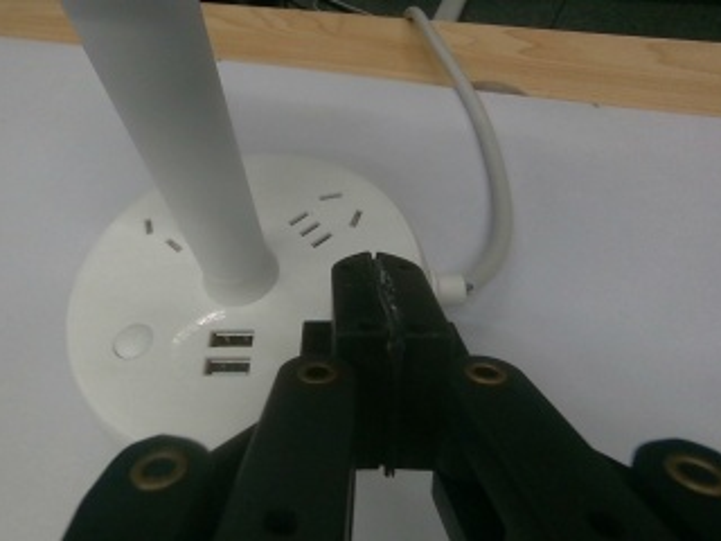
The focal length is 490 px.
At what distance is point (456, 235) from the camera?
0.658 feet

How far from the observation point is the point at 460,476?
7.1 cm

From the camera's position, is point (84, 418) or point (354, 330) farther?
point (84, 418)

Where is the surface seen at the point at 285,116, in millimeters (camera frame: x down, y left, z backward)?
(-79, 39, -248)

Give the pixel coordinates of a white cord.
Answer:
[496,170]

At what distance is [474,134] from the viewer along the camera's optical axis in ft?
0.773

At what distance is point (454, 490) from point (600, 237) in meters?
0.154

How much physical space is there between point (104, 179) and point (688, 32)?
1775 millimetres

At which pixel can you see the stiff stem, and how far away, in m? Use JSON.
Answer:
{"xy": [172, 136], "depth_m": 0.100}

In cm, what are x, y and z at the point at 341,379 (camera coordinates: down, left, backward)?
(1.6, 0.3, -7.0)

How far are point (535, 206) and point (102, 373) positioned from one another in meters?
0.172

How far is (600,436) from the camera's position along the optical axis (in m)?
0.153

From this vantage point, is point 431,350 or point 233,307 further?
point 233,307

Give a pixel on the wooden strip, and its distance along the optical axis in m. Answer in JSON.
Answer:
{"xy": [568, 68], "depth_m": 0.299}

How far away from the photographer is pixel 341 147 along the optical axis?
0.233m

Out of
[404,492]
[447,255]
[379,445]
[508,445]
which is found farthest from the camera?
[447,255]

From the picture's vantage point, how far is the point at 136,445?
5.8 cm

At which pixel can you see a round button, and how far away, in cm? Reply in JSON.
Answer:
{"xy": [134, 339], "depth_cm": 14.3}

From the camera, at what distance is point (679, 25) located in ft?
4.945

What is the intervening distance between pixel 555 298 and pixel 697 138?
115 millimetres

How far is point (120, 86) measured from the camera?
0.297 ft
